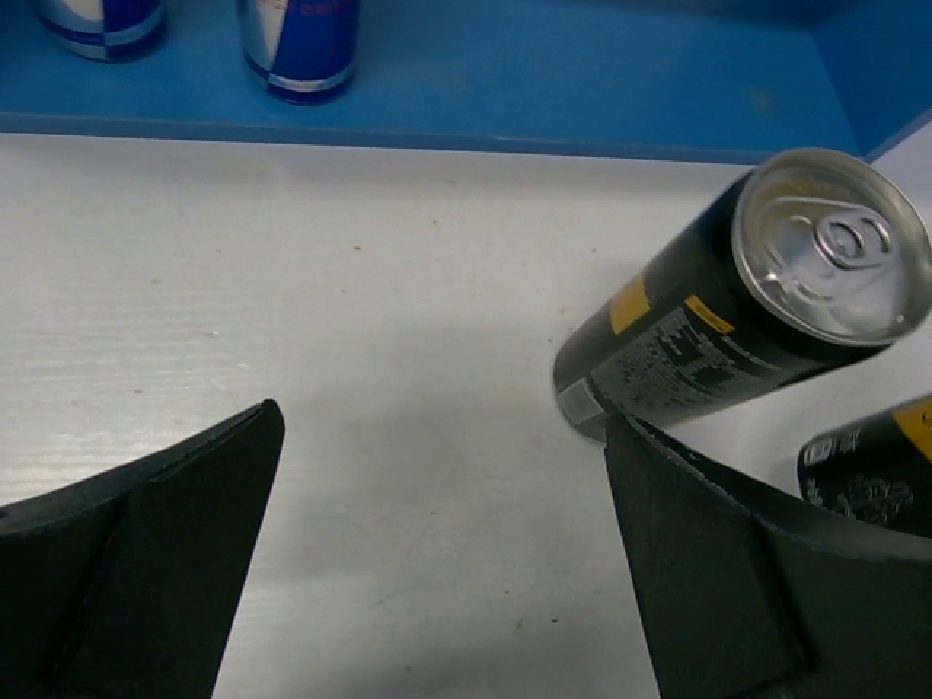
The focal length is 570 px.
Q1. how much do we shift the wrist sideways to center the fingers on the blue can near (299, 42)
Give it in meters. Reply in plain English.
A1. Measured sideways from the fingers, the position of the blue can near (299, 42) is 0.066 meters to the left.

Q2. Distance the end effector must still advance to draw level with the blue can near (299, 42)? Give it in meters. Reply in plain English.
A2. The axial distance from the jaws to the blue can near (299, 42) is 0.171 meters.

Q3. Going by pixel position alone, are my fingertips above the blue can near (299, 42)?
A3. No.

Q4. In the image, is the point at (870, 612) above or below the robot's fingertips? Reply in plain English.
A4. The point at (870, 612) appears below the robot's fingertips in the image.

